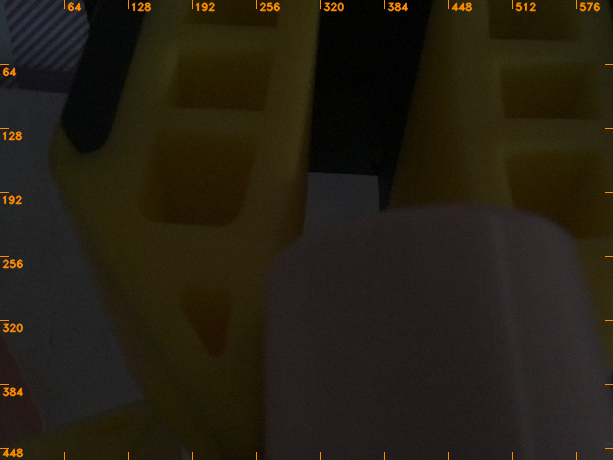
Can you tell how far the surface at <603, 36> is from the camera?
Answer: About 2.5 inches from the camera.
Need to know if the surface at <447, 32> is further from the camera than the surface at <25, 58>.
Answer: nope
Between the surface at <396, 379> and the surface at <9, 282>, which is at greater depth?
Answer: The more distant is the surface at <9, 282>.
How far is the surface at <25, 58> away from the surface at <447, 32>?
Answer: Roughly 26.5 inches.
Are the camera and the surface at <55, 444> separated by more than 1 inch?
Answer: yep
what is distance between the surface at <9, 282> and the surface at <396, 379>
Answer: Close to 15.7 inches.
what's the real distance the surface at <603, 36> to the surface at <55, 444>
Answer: About 3.3 inches, straight-line.
